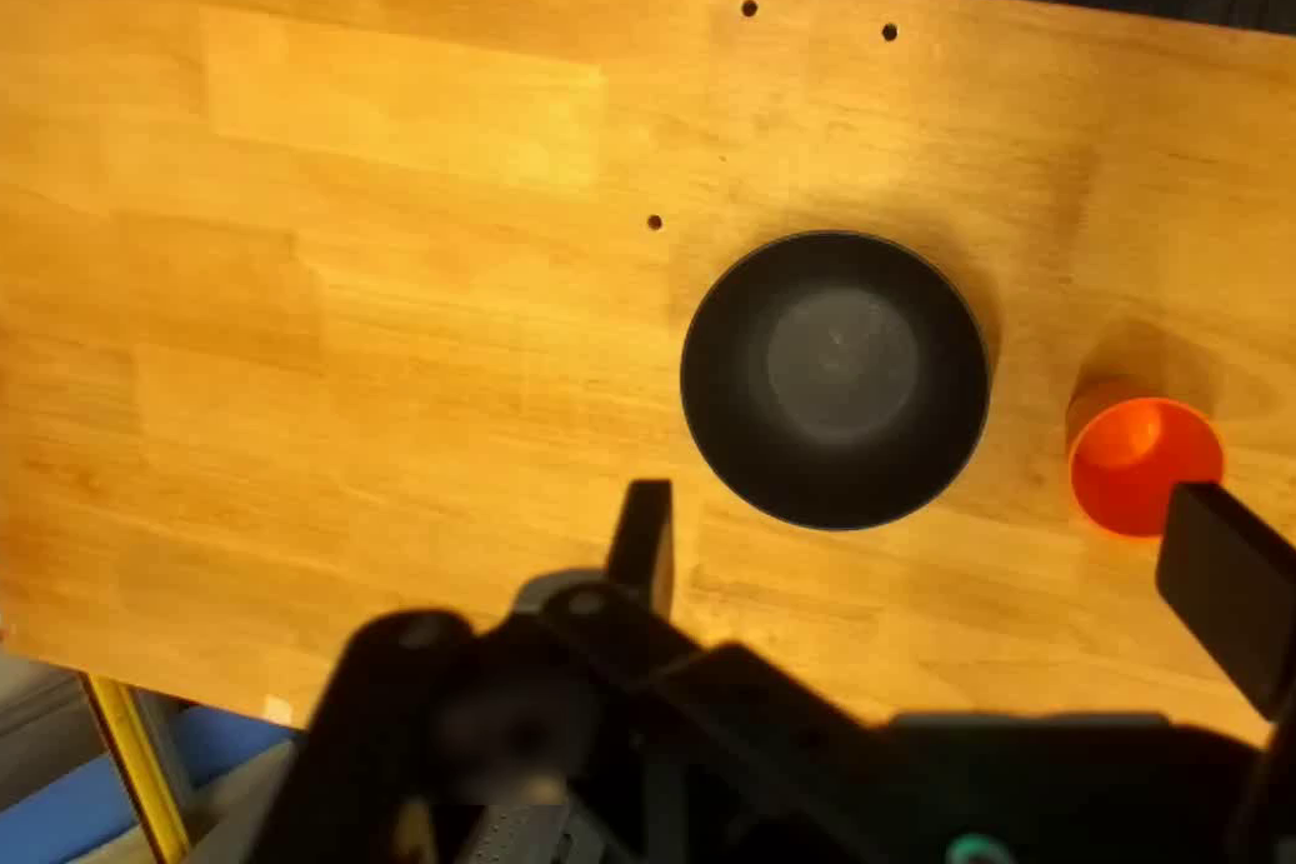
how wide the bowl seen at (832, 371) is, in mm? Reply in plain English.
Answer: About 173 mm.
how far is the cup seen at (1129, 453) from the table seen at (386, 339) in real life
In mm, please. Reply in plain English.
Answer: About 490 mm apart.
